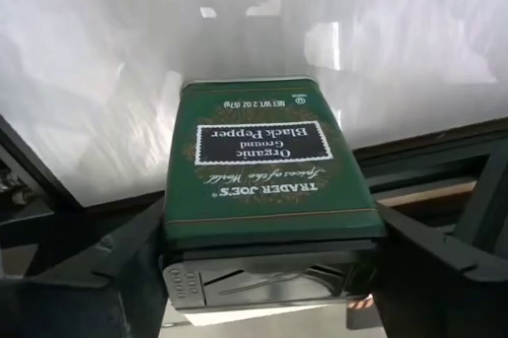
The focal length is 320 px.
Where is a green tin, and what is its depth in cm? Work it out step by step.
Pixel: (266, 186)
Edge pixels: (168, 167), (352, 156)
Size in the image = √((352 − 168)² + (167 − 156)²) = 184 px
Actual size ≈ 5.7 cm
Depth = focal length × actual size / size in the image = 320 × 5.7 / 184 = 9.9 cm
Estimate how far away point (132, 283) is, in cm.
6.7
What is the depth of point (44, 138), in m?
0.148
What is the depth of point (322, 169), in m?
0.096
